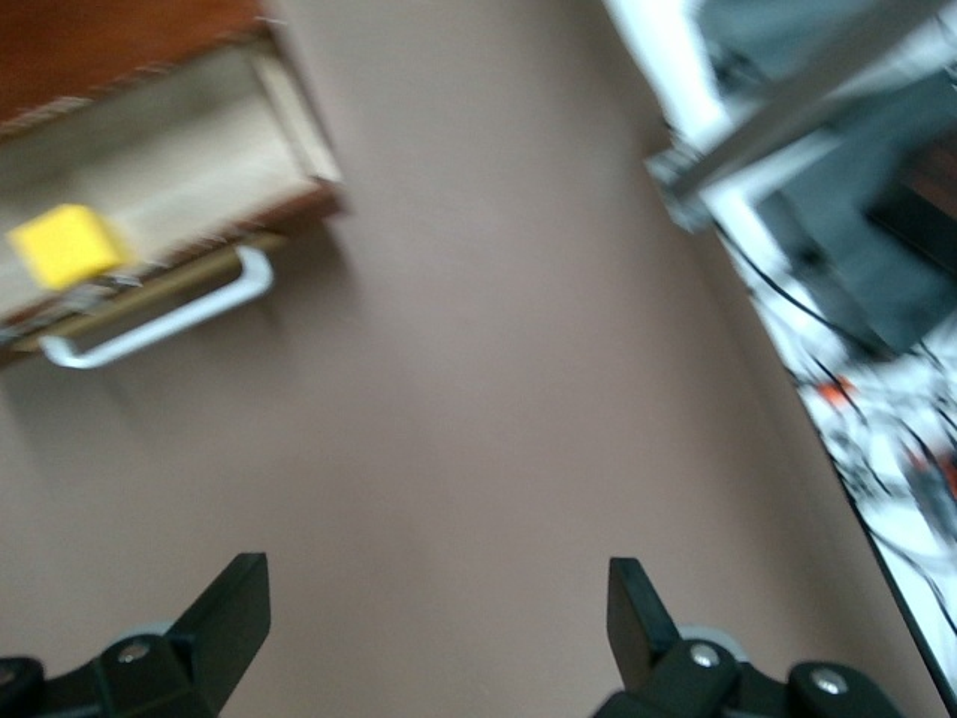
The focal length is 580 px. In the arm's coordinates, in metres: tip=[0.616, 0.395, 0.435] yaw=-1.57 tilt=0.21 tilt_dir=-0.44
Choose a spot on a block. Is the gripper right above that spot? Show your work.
Block: at (63, 244)
Going straight down, the gripper lands at: (430, 451)
Error right in the image ~ -0.256 m
Error up in the image ~ 0.161 m
Image right, in the arm's axes = (cos(yaw), sin(yaw)) = (cos(-1.57), sin(-1.57)) = (0.001, -1.000)
Image up, in the arm's axes = (-sin(yaw), cos(yaw)) = (1.000, 0.001)
Move = error right * image right + error up * image up = -0.256 * (0.001, -1.000) + 0.161 * (1.000, 0.001) = (0.161, 0.256) m
New position = tip + move = (0.616, 0.395) + (0.161, 0.256) = (0.777, 0.651) m
Length of the move = sqrt(0.161**2 + 0.256**2) = 0.302 m
Lined up (within 0.02 m)? 0.302 >= 0.02, so no
